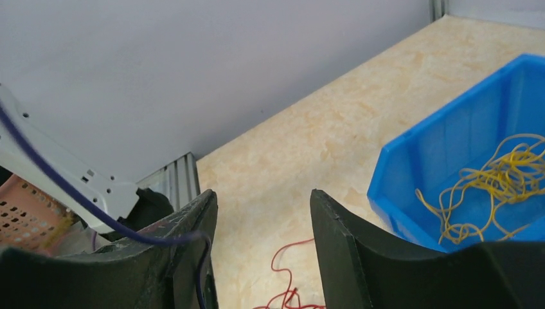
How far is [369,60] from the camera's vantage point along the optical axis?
0.668 meters

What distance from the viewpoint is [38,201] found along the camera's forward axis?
0.631m

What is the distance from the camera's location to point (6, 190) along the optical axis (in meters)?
0.584

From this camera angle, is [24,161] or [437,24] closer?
[24,161]

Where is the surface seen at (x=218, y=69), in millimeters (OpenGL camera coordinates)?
(-123, 196, -626)

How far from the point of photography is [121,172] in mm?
689

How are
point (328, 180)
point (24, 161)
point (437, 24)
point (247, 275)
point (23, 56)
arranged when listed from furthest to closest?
point (437, 24)
point (23, 56)
point (328, 180)
point (247, 275)
point (24, 161)

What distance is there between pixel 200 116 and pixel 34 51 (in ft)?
1.080

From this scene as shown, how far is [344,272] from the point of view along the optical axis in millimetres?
88

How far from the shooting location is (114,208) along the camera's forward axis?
0.347 m

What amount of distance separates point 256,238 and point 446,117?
30.8 centimetres

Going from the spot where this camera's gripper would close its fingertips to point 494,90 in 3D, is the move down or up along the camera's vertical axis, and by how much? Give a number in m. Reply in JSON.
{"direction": "up", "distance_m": 0.097}

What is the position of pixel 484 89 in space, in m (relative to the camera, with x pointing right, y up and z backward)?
(0.241, 0.076, -0.311)

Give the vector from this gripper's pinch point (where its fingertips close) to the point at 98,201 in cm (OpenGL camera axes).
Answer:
(-20.9, -3.4, -18.7)

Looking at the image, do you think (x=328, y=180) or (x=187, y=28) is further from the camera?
(x=187, y=28)

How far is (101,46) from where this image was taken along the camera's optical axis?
0.537 metres

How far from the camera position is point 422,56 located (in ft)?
1.930

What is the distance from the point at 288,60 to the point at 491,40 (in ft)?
1.339

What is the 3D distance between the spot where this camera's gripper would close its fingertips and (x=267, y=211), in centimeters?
32.8

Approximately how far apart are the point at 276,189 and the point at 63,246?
0.526 metres

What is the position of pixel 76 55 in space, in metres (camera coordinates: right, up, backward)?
(-0.381, 0.195, -0.533)

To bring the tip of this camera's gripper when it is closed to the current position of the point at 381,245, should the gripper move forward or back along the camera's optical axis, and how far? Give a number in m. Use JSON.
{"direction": "back", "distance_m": 0.073}

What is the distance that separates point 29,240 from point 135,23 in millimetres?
571

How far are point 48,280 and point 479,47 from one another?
69.4 centimetres

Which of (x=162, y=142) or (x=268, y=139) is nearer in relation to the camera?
(x=268, y=139)

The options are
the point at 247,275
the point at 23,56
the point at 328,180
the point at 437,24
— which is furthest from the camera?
the point at 437,24

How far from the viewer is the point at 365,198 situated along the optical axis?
406mm
